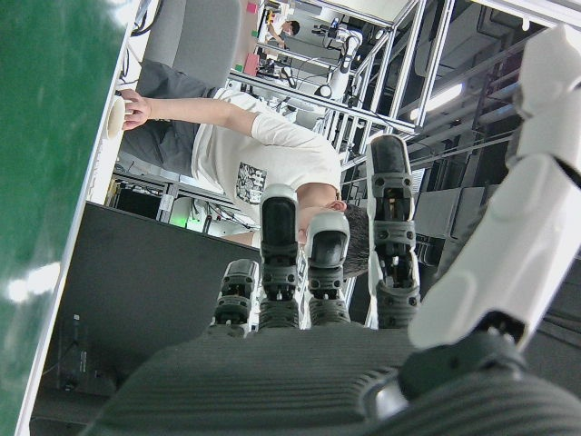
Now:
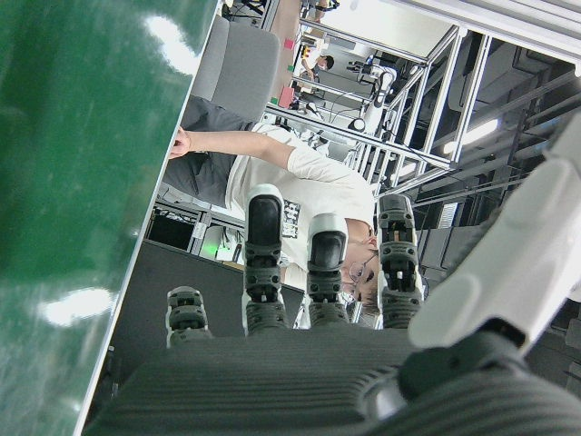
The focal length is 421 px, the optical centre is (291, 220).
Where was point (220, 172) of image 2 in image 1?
[184, 140]
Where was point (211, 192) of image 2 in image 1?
[176, 161]
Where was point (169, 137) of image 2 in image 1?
[108, 84]
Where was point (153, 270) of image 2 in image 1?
[114, 236]
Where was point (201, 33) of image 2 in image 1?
out of view
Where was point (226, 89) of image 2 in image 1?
[187, 55]
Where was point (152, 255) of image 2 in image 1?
[112, 221]
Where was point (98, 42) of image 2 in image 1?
out of view
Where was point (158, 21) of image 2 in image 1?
out of view
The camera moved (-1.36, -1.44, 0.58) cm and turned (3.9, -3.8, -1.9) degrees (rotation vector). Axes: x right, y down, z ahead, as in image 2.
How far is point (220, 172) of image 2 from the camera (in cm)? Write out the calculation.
In image 1: (184, 140)
Lens distortion: small
With the camera's turn undone = (184, 140) rotated by (-3.9, 3.8, 1.9) degrees = (216, 167)
Parallax in y = 167 - 172 = -5 px, too small to triangulate
Depth ≈ 151.6 cm
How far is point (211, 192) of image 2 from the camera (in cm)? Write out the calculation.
In image 1: (176, 161)
Lens distortion: small
With the camera's turn undone = (176, 161) rotated by (-3.9, 3.8, 1.9) degrees = (208, 187)
Parallax in y = 187 - 192 = -5 px, too small to triangulate
Depth ≈ 155.3 cm
